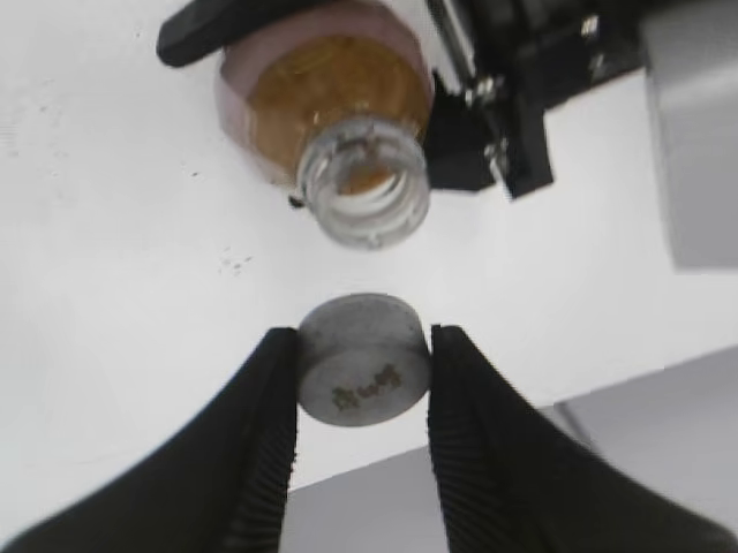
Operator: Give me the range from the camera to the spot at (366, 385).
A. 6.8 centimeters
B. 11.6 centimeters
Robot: B
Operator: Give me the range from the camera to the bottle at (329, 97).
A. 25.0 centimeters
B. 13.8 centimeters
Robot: B
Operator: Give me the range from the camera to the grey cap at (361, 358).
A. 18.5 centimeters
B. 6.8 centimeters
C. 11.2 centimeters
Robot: C
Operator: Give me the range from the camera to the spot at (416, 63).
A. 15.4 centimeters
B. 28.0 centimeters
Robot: A
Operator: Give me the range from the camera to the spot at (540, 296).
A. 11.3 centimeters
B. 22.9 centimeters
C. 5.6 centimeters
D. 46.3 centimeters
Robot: D
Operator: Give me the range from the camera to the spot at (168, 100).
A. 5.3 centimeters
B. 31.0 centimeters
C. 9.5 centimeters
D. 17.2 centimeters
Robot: B
